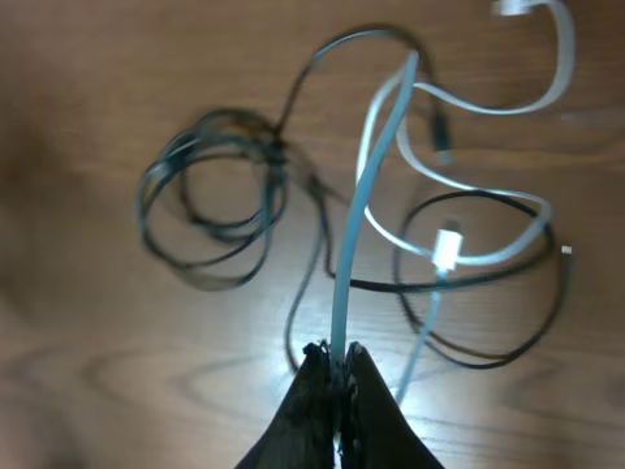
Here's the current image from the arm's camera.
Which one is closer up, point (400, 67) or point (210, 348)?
point (400, 67)

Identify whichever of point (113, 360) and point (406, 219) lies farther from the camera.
point (113, 360)

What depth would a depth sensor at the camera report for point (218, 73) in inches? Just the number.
15.9

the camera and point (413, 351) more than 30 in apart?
no

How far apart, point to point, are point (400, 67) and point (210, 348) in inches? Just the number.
13.1

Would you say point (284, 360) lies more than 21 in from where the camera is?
no

